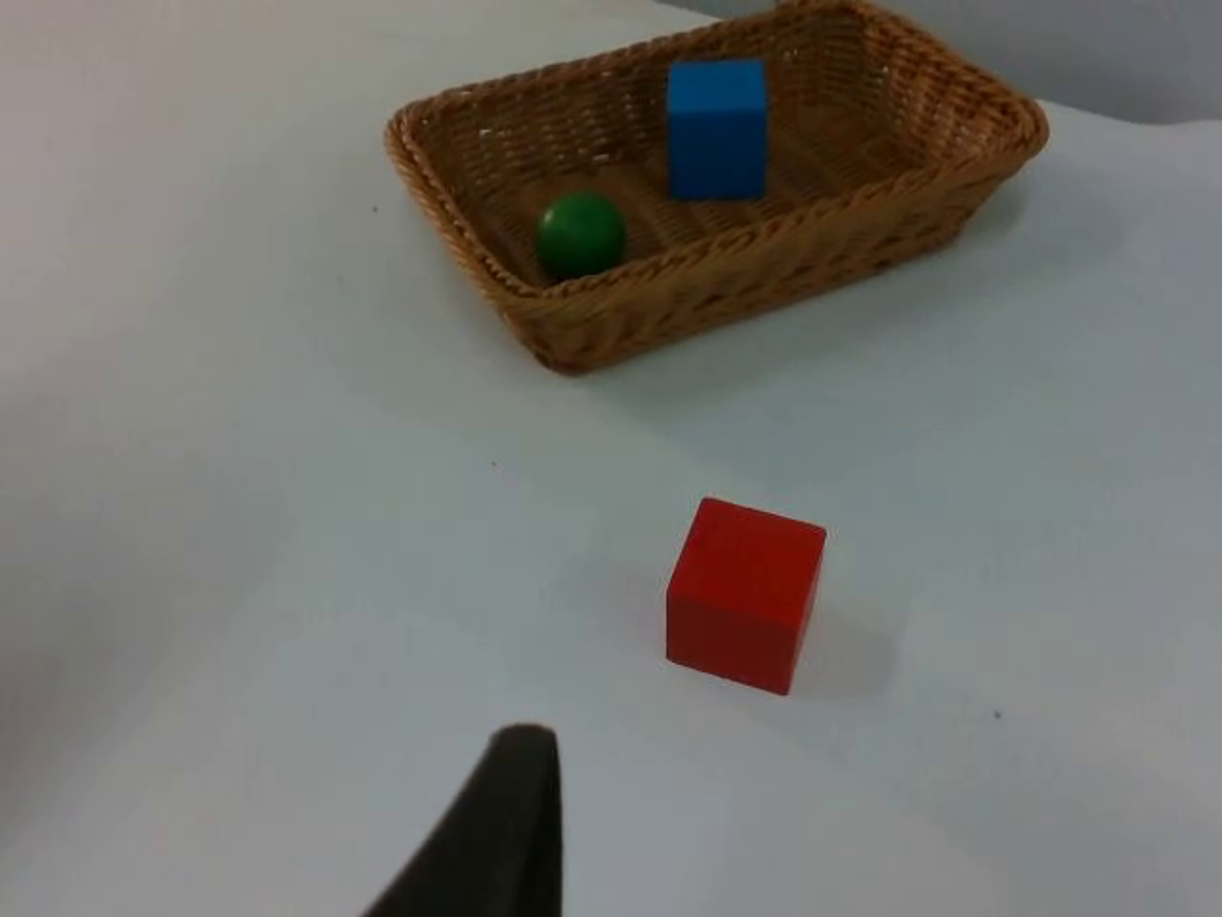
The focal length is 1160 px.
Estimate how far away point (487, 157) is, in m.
0.628
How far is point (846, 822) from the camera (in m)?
0.408
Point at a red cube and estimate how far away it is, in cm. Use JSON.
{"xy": [745, 595], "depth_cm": 41.3}
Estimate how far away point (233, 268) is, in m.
0.622
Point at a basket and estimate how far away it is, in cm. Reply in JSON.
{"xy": [802, 258], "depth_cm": 55.6}
